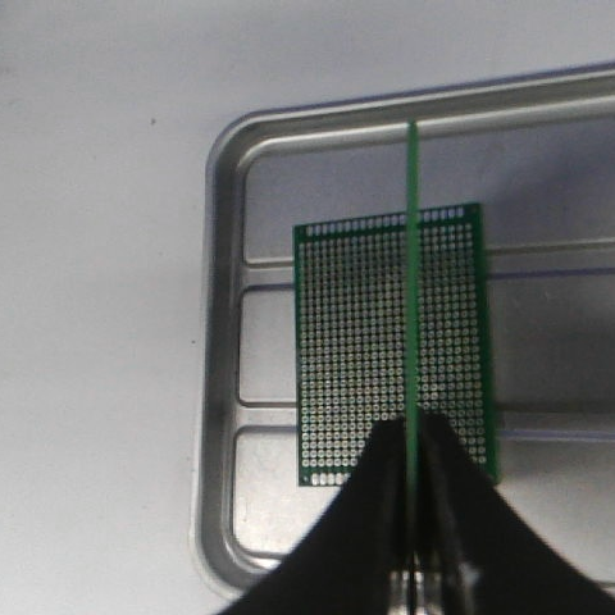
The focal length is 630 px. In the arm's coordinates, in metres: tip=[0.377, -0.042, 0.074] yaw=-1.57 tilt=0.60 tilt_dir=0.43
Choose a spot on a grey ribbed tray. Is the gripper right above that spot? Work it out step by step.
Grey ribbed tray: pixel (218, 386)
Going straight down, the gripper lands at: (476, 445)
Offset right in the picture ≈ -0.082 m
Offset up in the picture ≈ 0.019 m
Picture right, in the arm's axes = (cos(yaw), sin(yaw)) = (cos(-1.57), sin(-1.57)) = (0.001, -1.000)
Picture up, in the arm's axes = (-sin(yaw), cos(yaw)) = (1.000, 0.001)
Move = offset right × picture right + offset up × picture up = -0.082 × (0.001, -1.000) + 0.019 × (1.000, 0.001) = (0.019, 0.082) m
New position = tip + move = (0.377, -0.042) + (0.019, 0.082) = (0.396, 0.040) m
Distance to move = √(0.019² + 0.082²) = 0.084 m
Lined up (within 0.02 m)? 0.084 ≥ 0.02, so no
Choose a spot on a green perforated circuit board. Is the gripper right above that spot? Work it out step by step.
Green perforated circuit board: pixel (449, 308)
Going straight down, the gripper lands at: (476, 445)
Offset right in the picture ≈ -0.007 m
Offset up in the picture ≈ 0.039 m
Picture right, in the arm's axes = (cos(yaw), sin(yaw)) = (cos(-1.57), sin(-1.57)) = (0.001, -1.000)
Picture up, in the arm's axes = (-sin(yaw), cos(yaw)) = (1.000, 0.001)
Move = offset right × picture right + offset up × picture up = -0.007 × (0.001, -1.000) + 0.039 × (1.000, 0.001) = (0.039, 0.007) m
New position = tip + move = (0.377, -0.042) + (0.039, 0.007) = (0.416, -0.035) m
Distance to move = √(0.039² + 0.007²) = 0.040 m
Lined up (within 0.02 m)? 0.040 ≥ 0.02, so no
